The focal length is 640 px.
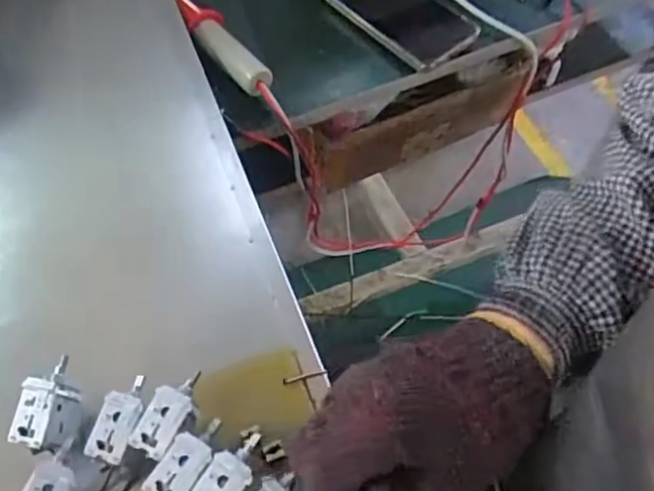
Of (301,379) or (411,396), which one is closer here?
(411,396)

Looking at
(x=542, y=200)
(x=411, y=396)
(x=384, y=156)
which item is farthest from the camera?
(x=384, y=156)

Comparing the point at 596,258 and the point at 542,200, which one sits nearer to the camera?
the point at 596,258

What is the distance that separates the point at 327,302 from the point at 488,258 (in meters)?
0.316

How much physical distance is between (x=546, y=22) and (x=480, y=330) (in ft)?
1.493

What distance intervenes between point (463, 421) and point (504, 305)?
0.079 m

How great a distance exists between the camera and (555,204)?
39.6cm

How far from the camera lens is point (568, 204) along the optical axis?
389 millimetres

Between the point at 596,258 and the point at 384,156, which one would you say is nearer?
the point at 596,258

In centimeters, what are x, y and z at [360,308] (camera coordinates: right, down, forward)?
(6.0, 11.7, 120.1)

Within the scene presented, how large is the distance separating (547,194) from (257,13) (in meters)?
0.446

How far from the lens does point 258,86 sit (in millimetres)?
596

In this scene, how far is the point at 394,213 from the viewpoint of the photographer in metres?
1.295

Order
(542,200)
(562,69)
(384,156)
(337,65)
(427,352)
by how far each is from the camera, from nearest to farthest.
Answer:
(427,352), (542,200), (337,65), (384,156), (562,69)

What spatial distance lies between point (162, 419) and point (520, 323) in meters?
0.207

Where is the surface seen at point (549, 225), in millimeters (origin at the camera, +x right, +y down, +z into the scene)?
(128, -12, 386)

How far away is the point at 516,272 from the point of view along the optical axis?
15.12 inches

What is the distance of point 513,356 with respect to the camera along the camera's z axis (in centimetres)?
34.3

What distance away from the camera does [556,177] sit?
1.486 m

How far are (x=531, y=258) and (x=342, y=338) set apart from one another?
32.21 inches

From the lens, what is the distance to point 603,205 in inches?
14.77

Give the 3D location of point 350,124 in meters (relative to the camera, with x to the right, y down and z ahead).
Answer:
(0.024, -0.129, 0.687)

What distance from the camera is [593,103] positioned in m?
1.377
